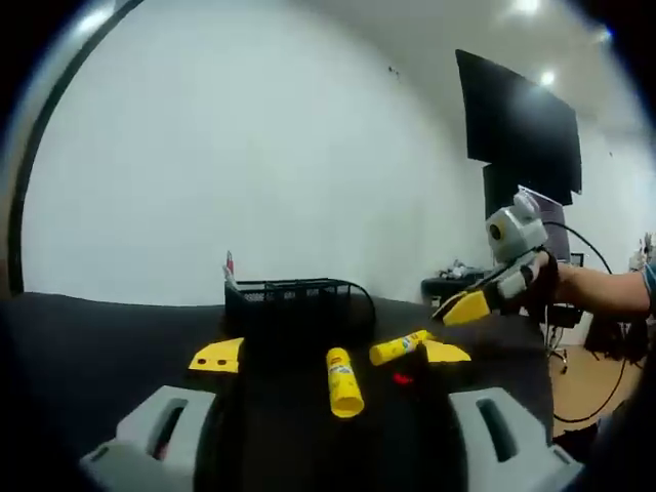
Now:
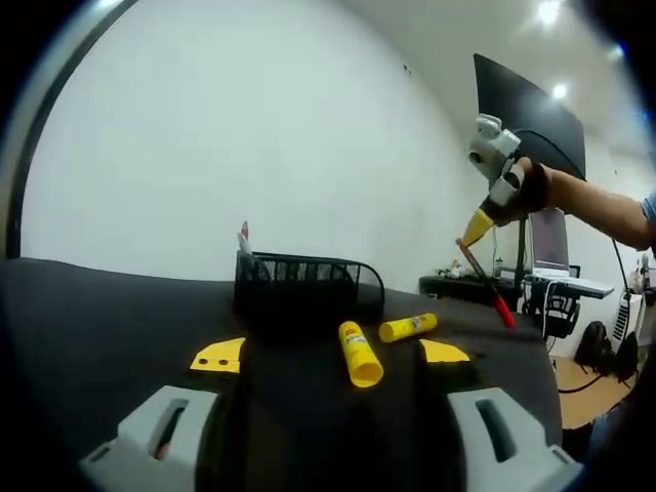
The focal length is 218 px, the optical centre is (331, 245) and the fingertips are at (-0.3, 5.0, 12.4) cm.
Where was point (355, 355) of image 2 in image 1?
[337, 387]
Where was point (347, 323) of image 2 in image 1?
[335, 349]
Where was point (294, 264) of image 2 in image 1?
[282, 293]
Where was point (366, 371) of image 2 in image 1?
[348, 403]
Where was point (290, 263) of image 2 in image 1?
[278, 292]
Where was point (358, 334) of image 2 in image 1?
[342, 363]
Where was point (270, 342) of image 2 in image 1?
[258, 370]
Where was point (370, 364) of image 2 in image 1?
[351, 397]
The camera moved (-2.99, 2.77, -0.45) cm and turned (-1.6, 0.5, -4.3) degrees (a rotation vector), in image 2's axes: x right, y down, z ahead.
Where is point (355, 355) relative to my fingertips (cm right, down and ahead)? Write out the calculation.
In image 1: (337, 387)
Lens distortion: too large to triangulate
Depth by eye: about 18.6 cm
Right of the camera: about 2.3 cm
Down from the camera: about 10.4 cm
From the fingertips = (right, down, depth) - fingertips = (2.3, 10.4, 18.6) - (-0.3, 5.0, 12.4) = (2.6, 5.4, 6.2) cm
Between the fingers? no
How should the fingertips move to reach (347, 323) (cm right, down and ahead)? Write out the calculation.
In image 1: (335, 349)
Lens distortion: too large to triangulate
Depth by eye: about 27.1 cm
Right of the camera: about 2.1 cm
Down from the camera: about 10.2 cm
From the fingertips = (right, down, depth) - fingertips = (2.1, 10.2, 27.1) - (-0.3, 5.0, 12.4) = (2.4, 5.2, 14.7) cm
Between the fingers? no
